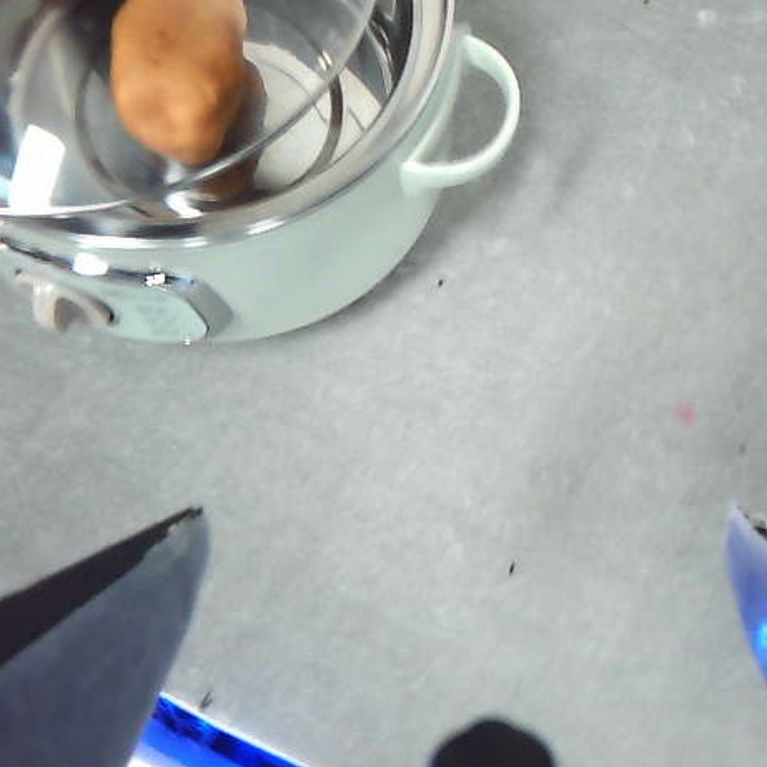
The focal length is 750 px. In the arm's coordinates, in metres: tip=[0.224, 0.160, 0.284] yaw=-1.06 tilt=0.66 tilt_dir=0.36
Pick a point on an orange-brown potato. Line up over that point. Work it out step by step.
Orange-brown potato: pixel (180, 62)
Spot straight below the gripper: (413, 573)
Gap right in the image ≈ -0.115 m
Gap up in the image ≈ 0.211 m
Image right, in the arm's axes = (cos(yaw), sin(yaw)) = (cos(-1.06), sin(-1.06)) = (0.489, -0.872)
Image up, in the arm's axes = (-sin(yaw), cos(yaw)) = (0.872, 0.489)
Move = gap right × image right + gap up × image up = -0.115 × (0.489, -0.872) + 0.211 × (0.872, 0.489) = (0.128, 0.203) m
New position = tip + move = (0.224, 0.160) + (0.128, 0.203) = (0.352, 0.363) m
Length of the move = √(0.128² + 0.203²) = 0.240 m
Already lined up (within 0.02 m)? 0.240 ≥ 0.02, so no
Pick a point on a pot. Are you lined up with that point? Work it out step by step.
Pot: pixel (295, 270)
Spot straight below the gripper: (413, 573)
Gap right in the image ≈ -0.061 m
Gap up in the image ≈ 0.126 m
Image right, in the arm's axes = (cos(yaw), sin(yaw)) = (cos(-1.06), sin(-1.06)) = (0.489, -0.872)
Image up, in the arm's axes = (-sin(yaw), cos(yaw)) = (0.872, 0.489)
Move = gap right × image right + gap up × image up = -0.061 × (0.489, -0.872) + 0.126 × (0.872, 0.489) = (0.080, 0.115) m
New position = tip + move = (0.224, 0.160) + (0.080, 0.115) = (0.304, 0.275) m
Length of the move = √(0.080² + 0.115²) = 0.140 m
Lined up (within 0.02 m)? 0.140 ≥ 0.02, so no
